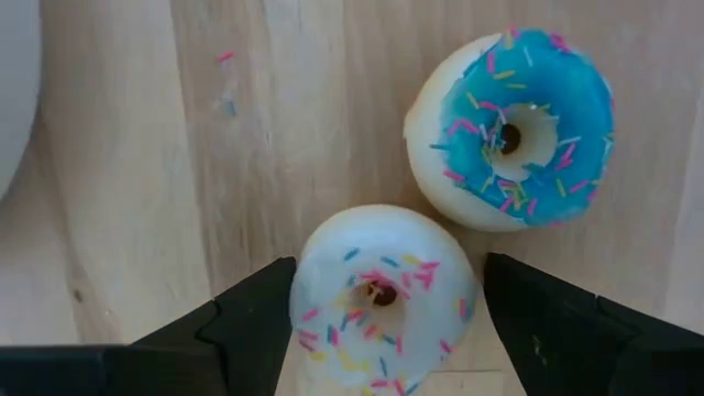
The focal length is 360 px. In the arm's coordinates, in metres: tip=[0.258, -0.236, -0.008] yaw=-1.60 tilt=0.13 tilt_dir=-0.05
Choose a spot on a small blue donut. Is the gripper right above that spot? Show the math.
Small blue donut: pixel (526, 142)
Going straight down, the gripper lands at: (387, 264)
Error right in the image ≈ 0.033 m
Error up in the image ≈ 0.037 m
Image right, in the arm's axes = (cos(yaw), sin(yaw)) = (cos(-1.60), sin(-1.60)) = (-0.029, -1.000)
Image up, in the arm's axes = (-sin(yaw), cos(yaw)) = (1.000, -0.029)
Move = error right * image right + error up * image up = 0.033 * (-0.029, -1.000) + 0.037 * (1.000, -0.029) = (0.036, -0.034) m
Goal = tip + move = (0.258, -0.236) + (0.036, -0.034) = (0.294, -0.270) m
Distance to move = sqrt(0.036^2 + (-0.034)^2) = 0.050 m
Lined up (within 0.02 m)? 0.050 >= 0.02, so no
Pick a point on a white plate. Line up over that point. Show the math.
White plate: pixel (20, 37)
Going straight down, the gripper lands at: (387, 264)
Error right in the image ≈ -0.089 m
Error up in the image ≈ 0.062 m
Image right, in the arm's axes = (cos(yaw), sin(yaw)) = (cos(-1.60), sin(-1.60)) = (-0.029, -1.000)
Image up, in the arm's axes = (-sin(yaw), cos(yaw)) = (1.000, -0.029)
Move = error right * image right + error up * image up = -0.089 * (-0.029, -1.000) + 0.062 * (1.000, -0.029) = (0.065, 0.087) m
Goal = tip + move = (0.258, -0.236) + (0.065, 0.087) = (0.323, -0.149) m
Distance to move = sqrt(0.065^2 + 0.087^2) = 0.109 m
Lined up to begin with (within 0.02 m)? 0.109 >= 0.02, so no
